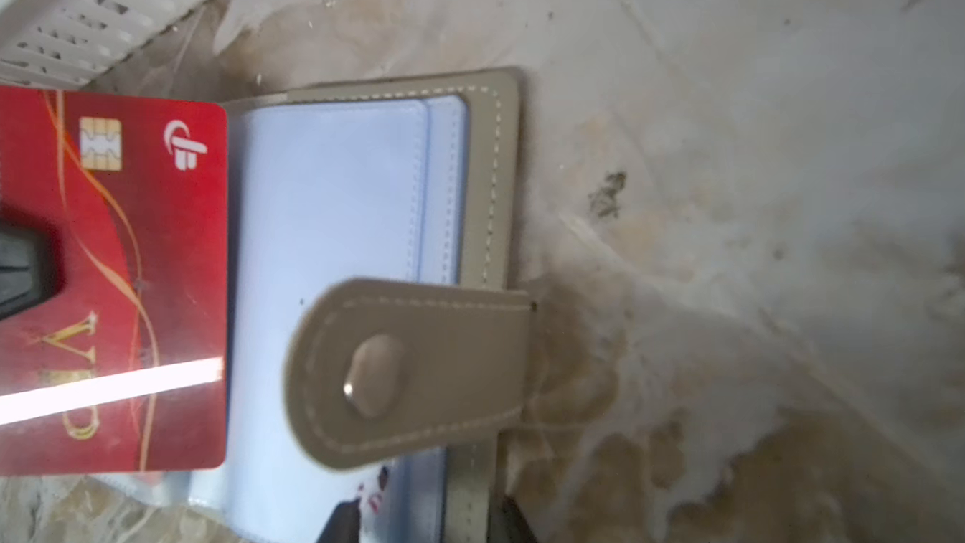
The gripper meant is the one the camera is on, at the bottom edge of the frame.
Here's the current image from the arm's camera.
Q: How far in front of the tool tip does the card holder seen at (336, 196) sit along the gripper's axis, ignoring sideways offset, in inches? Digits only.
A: 1.6
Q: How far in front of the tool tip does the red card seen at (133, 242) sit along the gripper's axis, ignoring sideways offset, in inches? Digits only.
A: 1.6
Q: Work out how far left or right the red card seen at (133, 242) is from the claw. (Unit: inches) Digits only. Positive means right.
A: -2.8
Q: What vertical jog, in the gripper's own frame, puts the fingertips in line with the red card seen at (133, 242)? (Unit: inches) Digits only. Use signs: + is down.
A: -1.5
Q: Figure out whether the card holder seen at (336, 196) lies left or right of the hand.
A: left
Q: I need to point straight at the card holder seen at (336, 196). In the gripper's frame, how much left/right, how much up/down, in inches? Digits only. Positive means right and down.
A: [-0.8, -2.0]
